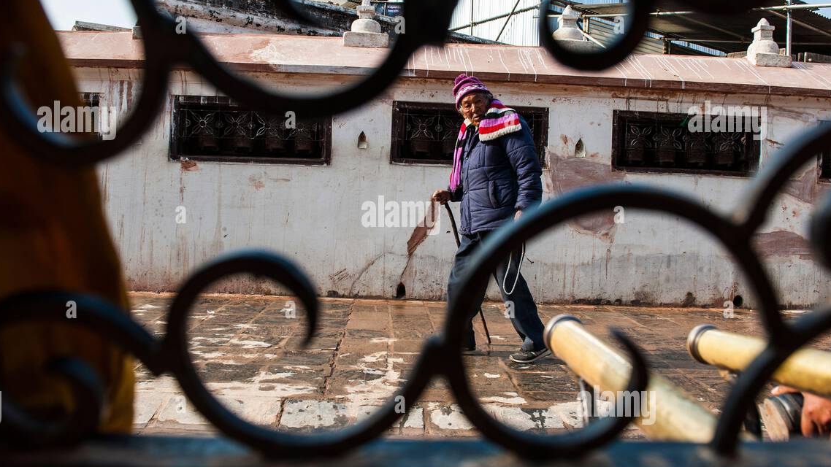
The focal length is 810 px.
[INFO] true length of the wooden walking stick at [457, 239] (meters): 0.87
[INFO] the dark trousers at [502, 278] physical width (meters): 0.44
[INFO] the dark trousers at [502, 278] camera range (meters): 4.38
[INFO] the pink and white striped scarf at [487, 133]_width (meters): 0.19
